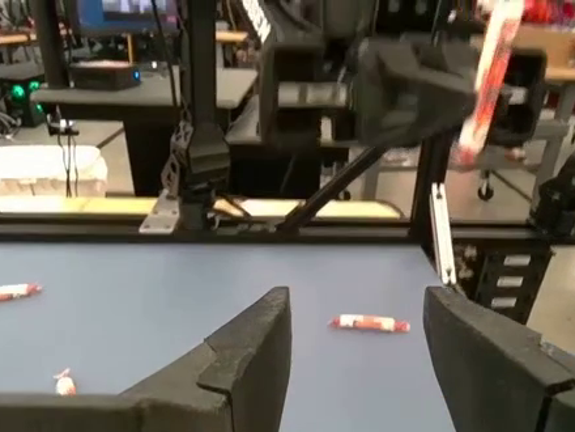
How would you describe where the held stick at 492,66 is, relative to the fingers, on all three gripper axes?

right: 2.6 inches, up: 2.5 inches, forward: 4.1 inches

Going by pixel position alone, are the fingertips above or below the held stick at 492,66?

below

